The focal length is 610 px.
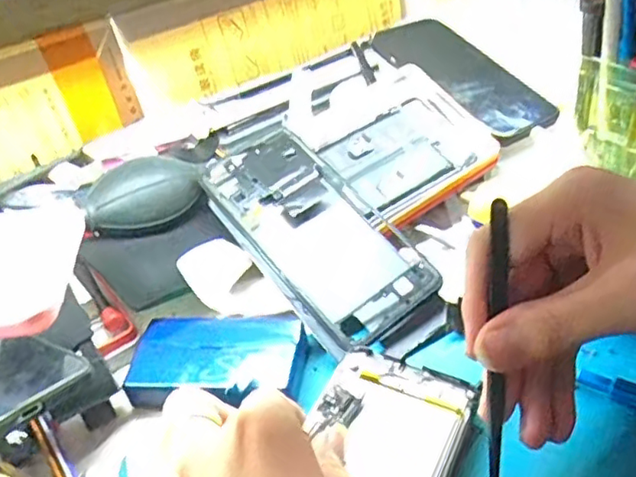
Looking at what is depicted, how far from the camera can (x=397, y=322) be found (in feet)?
1.108

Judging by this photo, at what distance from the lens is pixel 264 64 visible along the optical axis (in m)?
0.292

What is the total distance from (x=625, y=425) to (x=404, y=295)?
0.125 metres

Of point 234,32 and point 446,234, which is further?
point 446,234

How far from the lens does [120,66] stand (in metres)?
0.254

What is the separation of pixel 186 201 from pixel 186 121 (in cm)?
10.9

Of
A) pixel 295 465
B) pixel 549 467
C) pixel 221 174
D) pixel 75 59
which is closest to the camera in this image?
pixel 295 465

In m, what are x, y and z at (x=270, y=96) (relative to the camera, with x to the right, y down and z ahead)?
(-0.036, -0.107, 0.460)

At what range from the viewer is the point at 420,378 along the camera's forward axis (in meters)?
0.305

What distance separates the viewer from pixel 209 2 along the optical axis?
267 mm

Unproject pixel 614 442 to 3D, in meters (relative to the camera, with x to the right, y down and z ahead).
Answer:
(0.136, 0.094, 0.279)

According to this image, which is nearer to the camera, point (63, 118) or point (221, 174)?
point (63, 118)

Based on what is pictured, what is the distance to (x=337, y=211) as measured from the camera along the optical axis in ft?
1.260

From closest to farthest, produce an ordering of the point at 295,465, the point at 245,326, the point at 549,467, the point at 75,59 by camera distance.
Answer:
the point at 295,465, the point at 75,59, the point at 549,467, the point at 245,326

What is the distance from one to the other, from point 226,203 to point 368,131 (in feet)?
0.371

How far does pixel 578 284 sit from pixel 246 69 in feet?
0.576

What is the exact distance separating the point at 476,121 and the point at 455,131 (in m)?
0.019

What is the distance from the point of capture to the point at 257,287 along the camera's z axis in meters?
0.390

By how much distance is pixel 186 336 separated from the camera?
0.333 m

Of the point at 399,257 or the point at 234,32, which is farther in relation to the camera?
the point at 399,257

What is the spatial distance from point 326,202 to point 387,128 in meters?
0.077

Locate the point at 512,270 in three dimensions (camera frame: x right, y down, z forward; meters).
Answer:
(0.084, 0.014, 0.263)

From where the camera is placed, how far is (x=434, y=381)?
0.993 feet
